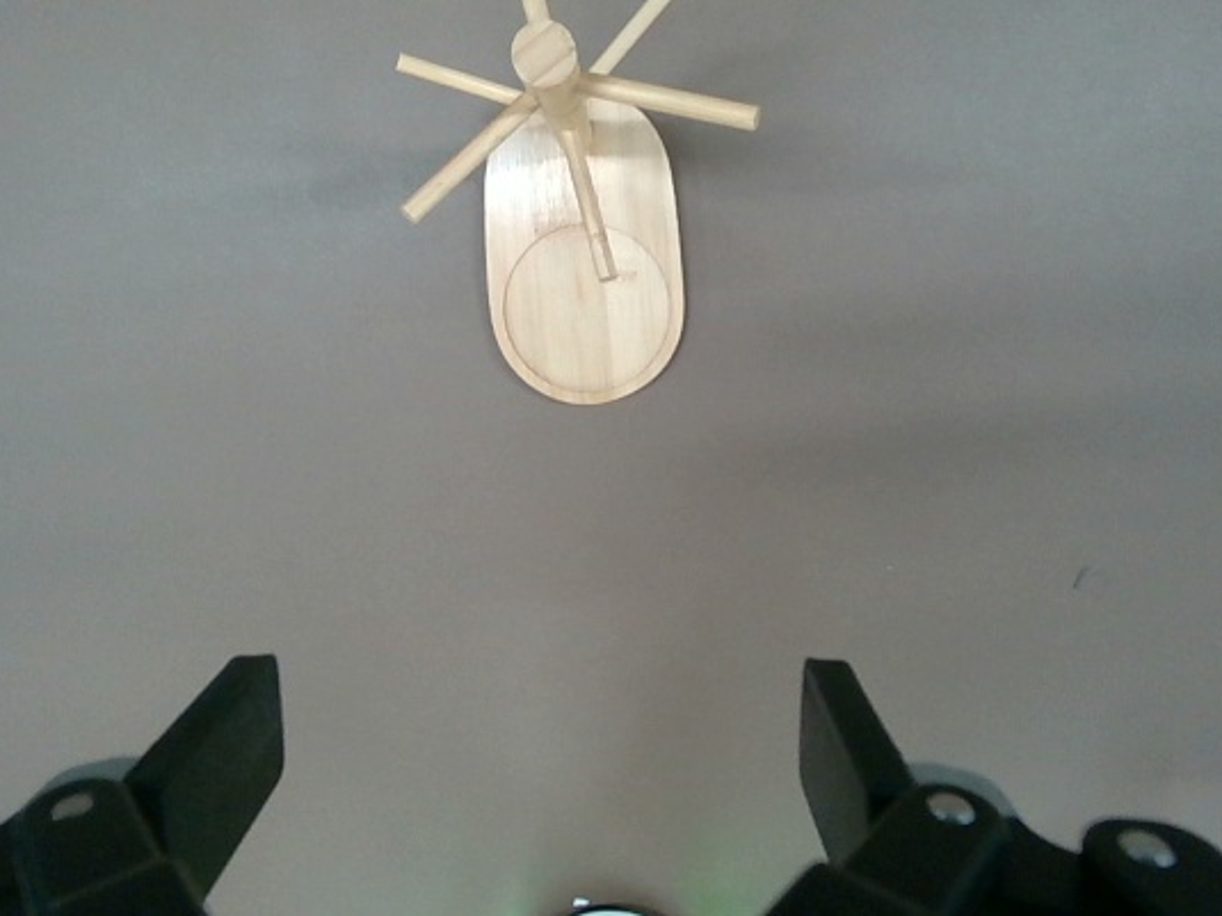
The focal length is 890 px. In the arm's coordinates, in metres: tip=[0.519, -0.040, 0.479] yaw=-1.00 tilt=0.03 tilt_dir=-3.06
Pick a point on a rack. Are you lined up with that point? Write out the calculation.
Rack: pixel (579, 186)
Going straight down, the gripper lands at: (593, 386)
Error right in the image ~ -0.002 m
Error up in the image ~ 0.126 m
Image right, in the arm's axes = (cos(yaw), sin(yaw)) = (cos(-1.00), sin(-1.00)) = (0.540, -0.841)
Image up, in the arm's axes = (-sin(yaw), cos(yaw)) = (0.841, 0.540)
Move = error right * image right + error up * image up = -0.002 * (0.540, -0.841) + 0.126 * (0.841, 0.540) = (0.105, 0.070) m
Goal = tip + move = (0.519, -0.040) + (0.105, 0.070) = (0.624, 0.030) m
Distance to move = sqrt(0.105**2 + 0.070**2) = 0.126 m
Lined up (within 0.02 m)? 0.126 >= 0.02, so no
